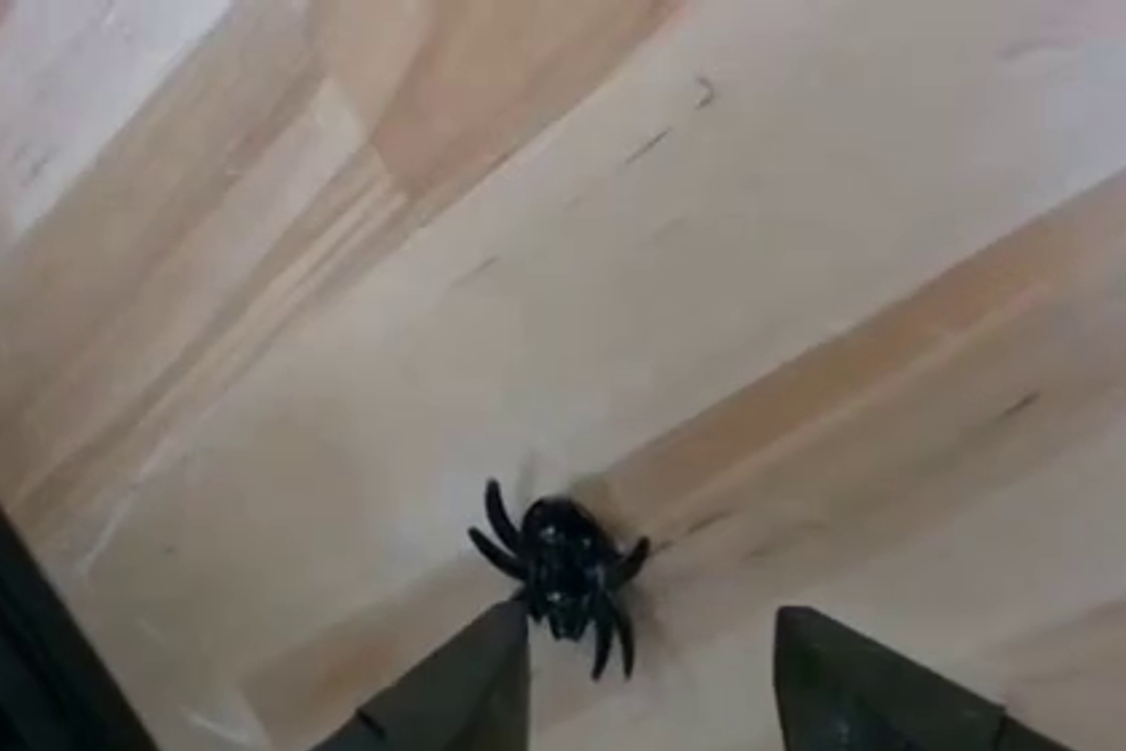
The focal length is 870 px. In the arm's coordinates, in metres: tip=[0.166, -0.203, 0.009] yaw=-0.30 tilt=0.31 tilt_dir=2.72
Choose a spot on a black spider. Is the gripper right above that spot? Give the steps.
Black spider: at (558, 553)
Spot straight below the gripper: (687, 579)
Error right in the image ≈ -0.020 m
Error up in the image ≈ 0.002 m
Image right, in the arm's axes = (cos(yaw), sin(yaw)) = (cos(-0.30), sin(-0.30)) = (0.955, -0.296)
Image up, in the arm's axes = (-sin(yaw), cos(yaw)) = (0.296, 0.955)
Move = error right * image right + error up * image up = -0.020 * (0.955, -0.296) + 0.002 * (0.296, 0.955) = (-0.019, 0.008) m
New position = tip + move = (0.166, -0.203) + (-0.019, 0.008) = (0.147, -0.195) m
Length of the move = sqrt((-0.019)^2 + 0.008^2) = 0.021 m
Lined up (within 0.02 m)? 0.021 >= 0.02, so no
